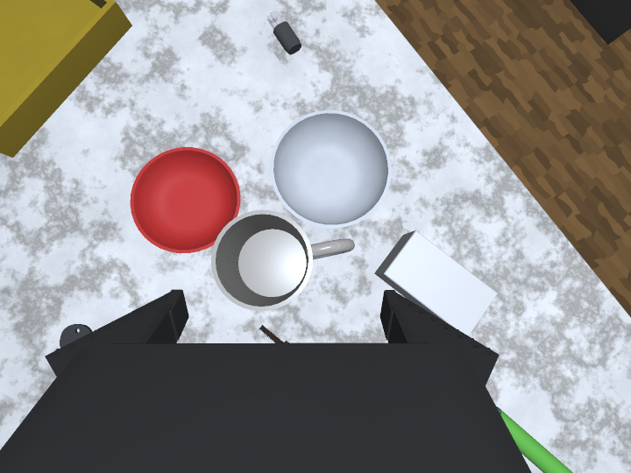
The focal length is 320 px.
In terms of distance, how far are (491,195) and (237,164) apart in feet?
0.836

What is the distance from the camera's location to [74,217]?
11.86 inches

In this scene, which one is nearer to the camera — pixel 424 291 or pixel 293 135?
pixel 424 291

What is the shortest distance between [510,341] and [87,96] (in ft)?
1.553

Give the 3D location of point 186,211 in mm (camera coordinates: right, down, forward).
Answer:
(-122, -24, 303)

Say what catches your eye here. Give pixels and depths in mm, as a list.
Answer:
- bowl [330, 169]: 313 mm
- box [436, 282]: 273 mm
- bolt [272, 335]: 292 mm
- marker [534, 448]: 281 mm
- mug [266, 259]: 301 mm
- plug [284, 33]: 318 mm

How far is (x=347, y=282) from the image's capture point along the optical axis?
0.306 m

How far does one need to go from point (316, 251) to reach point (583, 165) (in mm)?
1264

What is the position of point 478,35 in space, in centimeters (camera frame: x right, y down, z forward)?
(56.5, -69.9, 111.7)

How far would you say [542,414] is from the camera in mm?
302

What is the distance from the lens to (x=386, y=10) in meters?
1.111

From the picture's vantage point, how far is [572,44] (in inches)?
44.49

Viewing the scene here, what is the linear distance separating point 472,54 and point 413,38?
0.214 metres

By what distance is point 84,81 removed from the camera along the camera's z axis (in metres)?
0.316

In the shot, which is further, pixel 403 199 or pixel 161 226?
pixel 403 199

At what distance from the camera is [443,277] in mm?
274

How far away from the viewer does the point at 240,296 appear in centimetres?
23.5
